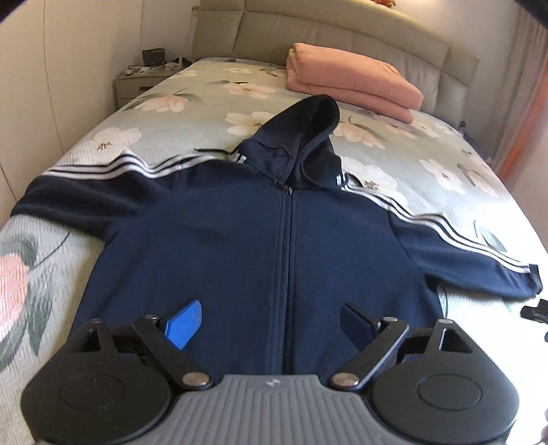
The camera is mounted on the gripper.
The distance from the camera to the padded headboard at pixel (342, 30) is 42.5 inches.
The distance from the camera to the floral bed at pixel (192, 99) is 22.0 inches.
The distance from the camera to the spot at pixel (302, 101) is 21.6 inches.
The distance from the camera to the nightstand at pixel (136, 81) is 50.5 inches.
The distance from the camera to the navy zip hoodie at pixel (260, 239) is 12.5 inches.
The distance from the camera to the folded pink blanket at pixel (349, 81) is 32.3 inches.
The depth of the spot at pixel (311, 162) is 17.2 inches.
